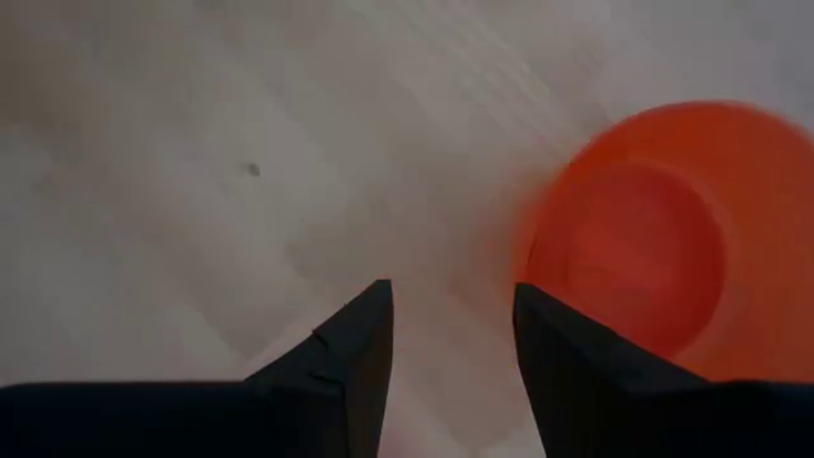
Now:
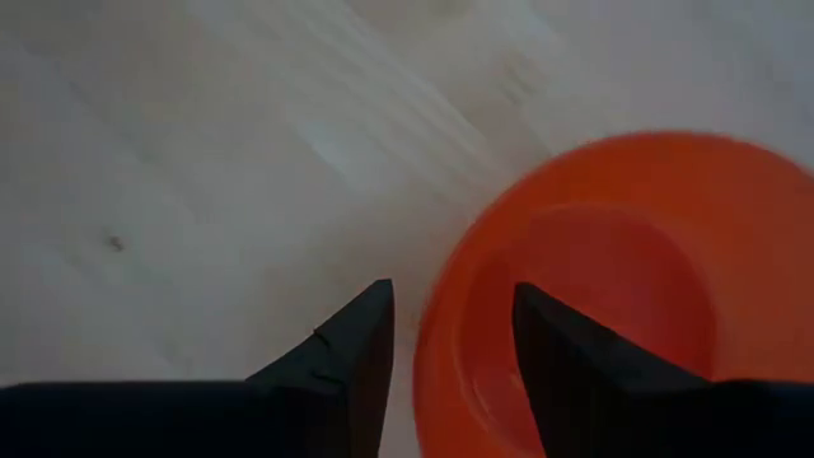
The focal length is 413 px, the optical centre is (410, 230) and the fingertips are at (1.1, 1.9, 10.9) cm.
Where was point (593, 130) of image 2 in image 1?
[647, 99]
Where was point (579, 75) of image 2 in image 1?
[637, 54]
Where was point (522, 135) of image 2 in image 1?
[588, 100]
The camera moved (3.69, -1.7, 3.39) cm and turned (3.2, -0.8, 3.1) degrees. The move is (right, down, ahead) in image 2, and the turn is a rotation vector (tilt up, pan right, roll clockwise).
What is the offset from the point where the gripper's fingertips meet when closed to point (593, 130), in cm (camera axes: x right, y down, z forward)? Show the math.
Same point in image 1: (647, 99)
Lens distortion: small
With the camera's turn undone = (647, 99) rotated by (-3.2, 0.8, -3.1) degrees = (644, 110)
Shift in x = 644 - 593 = 51 px
Pixels from centre = 644 - 410 = 234 px
Depth = (focal length × move right - pixels from centre × move ahead) / shift = (413 × 3.69 - 234 × 3.39) / 51 = (1523.97 - 793.26) / 51 = 730.71 / 51 = 14.3 cm
Right of the camera = (x - centre x) × depth / focal length = (593 - 410) × 14.3 / 413 = 6.3 cm
Down from the camera = (y - centre y) × depth / focal length = (130 - 230) × 14.3 / 413 = -3.5 cm
From the fingertips = (right, down, depth) - fingertips = (6.3, -3.5, 14.3) - (1.1, 1.9, 10.9) = (5.2, -5.4, 3.4) cm
Between the fingers? no
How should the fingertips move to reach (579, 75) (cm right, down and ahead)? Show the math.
Same point in image 1: (637, 54)
Lens distortion: small
With the camera's turn undone = (637, 54) rotated by (-3.2, 0.8, -3.1) degrees = (630, 68)
Shift in x = 630 - 579 = 51 px
Pixels from centre = 630 - 410 = 220 px
Depth = (focal length × move right - pixels from centre × move ahead) / shift = (413 × 3.69 - 220 × 3.39) / 51 = (1523.97 - 745.8) / 51 = 778.17 / 51 = 15.3 cm
Right of the camera = (x - centre x) × depth / focal length = (579 - 410) × 15.3 / 413 = 6.3 cm
Down from the camera = (y - centre y) × depth / focal length = (75 - 230) × 15.3 / 413 = -5.7 cm
From the fingertips = (right, down, depth) - fingertips = (6.3, -5.7, 15.3) - (1.1, 1.9, 10.9) = (5.2, -7.6, 4.4) cm
Between the fingers? no
